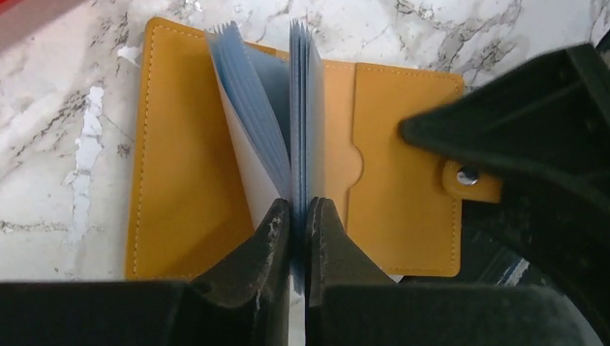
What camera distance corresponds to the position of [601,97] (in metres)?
0.15

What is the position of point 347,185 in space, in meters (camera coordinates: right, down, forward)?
(0.021, 0.006, 0.202)

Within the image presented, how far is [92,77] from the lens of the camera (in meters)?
0.16

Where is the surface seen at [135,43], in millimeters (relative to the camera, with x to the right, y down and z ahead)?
(-68, -52, 168)

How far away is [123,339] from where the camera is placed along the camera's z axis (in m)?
0.03

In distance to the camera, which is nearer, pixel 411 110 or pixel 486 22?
pixel 411 110

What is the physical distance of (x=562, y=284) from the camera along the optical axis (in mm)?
181

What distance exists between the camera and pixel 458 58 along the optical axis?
0.834ft

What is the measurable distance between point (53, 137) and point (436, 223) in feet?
0.55

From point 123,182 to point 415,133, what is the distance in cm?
12.8

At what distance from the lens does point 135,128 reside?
17.0cm

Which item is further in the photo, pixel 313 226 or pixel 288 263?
pixel 313 226

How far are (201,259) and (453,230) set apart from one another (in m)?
0.12

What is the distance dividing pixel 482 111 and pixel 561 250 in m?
0.07

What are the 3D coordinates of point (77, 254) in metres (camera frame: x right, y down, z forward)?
(-0.086, 0.031, 0.164)

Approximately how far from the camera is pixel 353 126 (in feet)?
0.67

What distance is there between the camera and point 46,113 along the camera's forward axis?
0.513 ft

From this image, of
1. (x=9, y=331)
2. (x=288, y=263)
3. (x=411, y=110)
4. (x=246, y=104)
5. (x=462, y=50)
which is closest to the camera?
(x=9, y=331)

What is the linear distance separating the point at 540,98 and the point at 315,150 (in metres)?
0.10

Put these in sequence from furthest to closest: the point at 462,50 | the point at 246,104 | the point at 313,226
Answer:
1. the point at 462,50
2. the point at 246,104
3. the point at 313,226

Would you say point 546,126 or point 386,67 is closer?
point 546,126

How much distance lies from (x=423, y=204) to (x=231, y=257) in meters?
0.13

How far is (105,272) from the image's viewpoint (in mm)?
169
